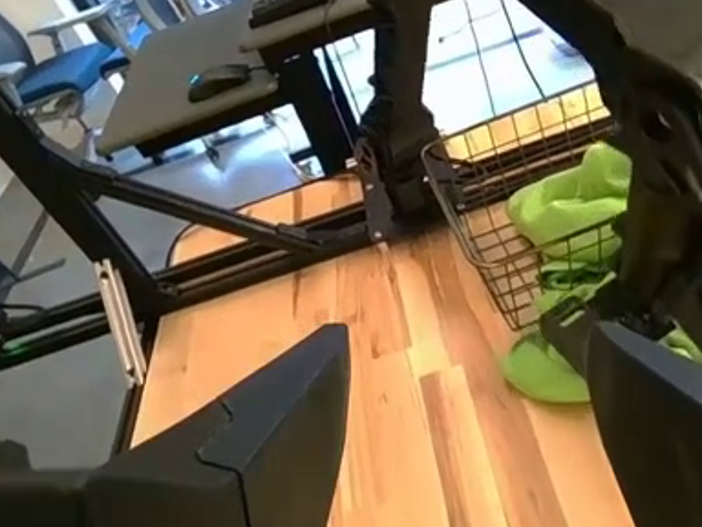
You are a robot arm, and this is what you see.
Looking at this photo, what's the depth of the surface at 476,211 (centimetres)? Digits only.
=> 72.6
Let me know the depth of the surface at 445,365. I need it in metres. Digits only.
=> 0.580
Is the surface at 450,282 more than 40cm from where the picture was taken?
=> yes
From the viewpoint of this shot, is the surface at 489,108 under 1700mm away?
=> no
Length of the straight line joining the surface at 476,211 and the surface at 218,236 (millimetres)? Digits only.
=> 377
